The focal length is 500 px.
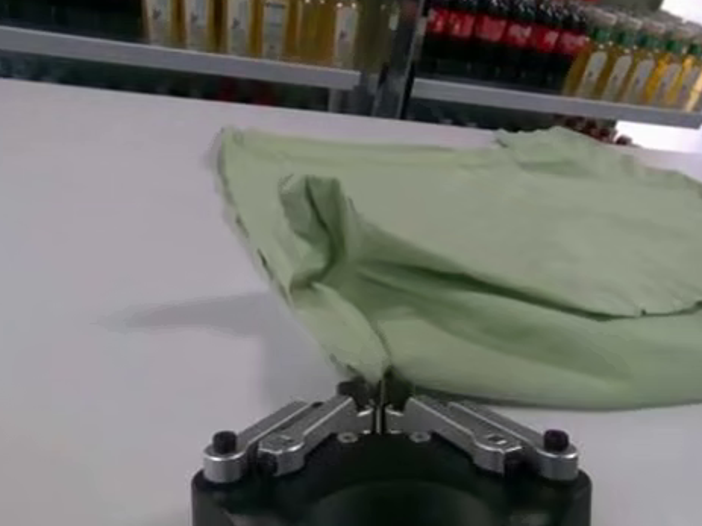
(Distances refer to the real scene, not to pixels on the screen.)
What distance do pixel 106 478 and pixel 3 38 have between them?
1001mm

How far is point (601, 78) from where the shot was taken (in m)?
1.236

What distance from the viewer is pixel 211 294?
0.919 feet

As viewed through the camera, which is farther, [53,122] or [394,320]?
[53,122]

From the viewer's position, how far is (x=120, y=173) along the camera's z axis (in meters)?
0.371

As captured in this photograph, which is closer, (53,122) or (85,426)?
(85,426)

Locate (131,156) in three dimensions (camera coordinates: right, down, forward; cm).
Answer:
(-17.6, -8.5, 39.7)

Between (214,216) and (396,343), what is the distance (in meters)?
0.161

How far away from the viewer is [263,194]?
0.373 metres

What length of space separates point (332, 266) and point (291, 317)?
3.8 cm

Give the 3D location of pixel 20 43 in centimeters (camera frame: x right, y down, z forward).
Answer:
(-60.0, -39.8, 89.3)

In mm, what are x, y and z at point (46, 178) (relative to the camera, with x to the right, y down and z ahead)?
(-215, -60, 347)

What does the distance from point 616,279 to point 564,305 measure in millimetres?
71

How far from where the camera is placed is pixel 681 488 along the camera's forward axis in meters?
0.228

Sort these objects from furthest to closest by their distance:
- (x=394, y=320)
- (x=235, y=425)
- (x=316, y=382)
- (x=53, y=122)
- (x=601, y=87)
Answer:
(x=601, y=87), (x=53, y=122), (x=394, y=320), (x=316, y=382), (x=235, y=425)

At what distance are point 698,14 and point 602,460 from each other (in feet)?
6.326

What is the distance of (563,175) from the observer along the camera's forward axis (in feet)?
1.760

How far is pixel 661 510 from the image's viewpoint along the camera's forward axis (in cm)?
21.6

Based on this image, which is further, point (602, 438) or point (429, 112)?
point (429, 112)

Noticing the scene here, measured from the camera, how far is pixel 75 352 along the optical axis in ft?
0.750

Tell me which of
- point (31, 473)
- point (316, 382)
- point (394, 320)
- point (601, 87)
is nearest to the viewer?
point (31, 473)

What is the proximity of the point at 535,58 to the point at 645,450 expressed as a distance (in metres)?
1.126

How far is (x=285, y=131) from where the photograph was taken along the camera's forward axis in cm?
50.6
